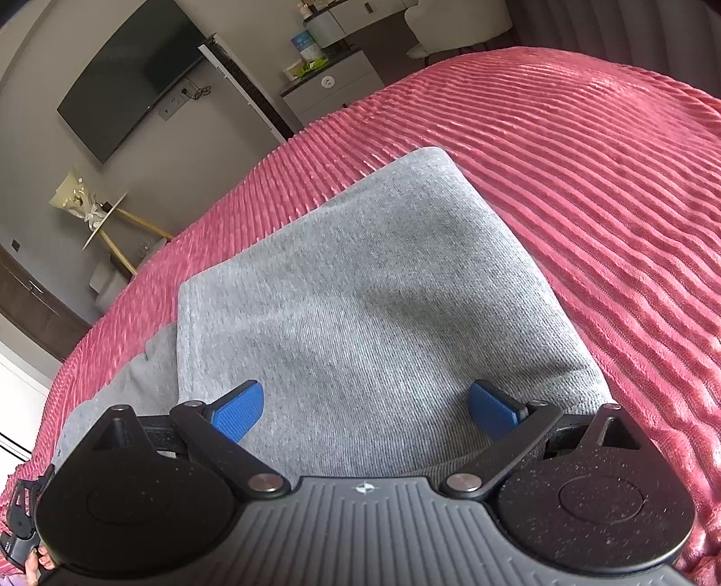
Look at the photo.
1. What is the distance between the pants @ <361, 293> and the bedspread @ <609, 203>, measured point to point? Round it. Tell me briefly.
They're about 17 centimeters apart.
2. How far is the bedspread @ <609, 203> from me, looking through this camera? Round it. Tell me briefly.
Roughly 17 centimeters.
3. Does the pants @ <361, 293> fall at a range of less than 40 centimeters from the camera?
Yes.
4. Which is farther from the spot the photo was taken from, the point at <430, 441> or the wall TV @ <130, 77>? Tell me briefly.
The wall TV @ <130, 77> is deeper.
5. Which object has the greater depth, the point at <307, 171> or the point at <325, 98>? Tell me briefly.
The point at <325, 98>, by depth.
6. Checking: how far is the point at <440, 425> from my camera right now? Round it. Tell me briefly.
I'd say 14 centimeters.
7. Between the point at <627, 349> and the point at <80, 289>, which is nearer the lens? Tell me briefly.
The point at <627, 349>, by the look of it.
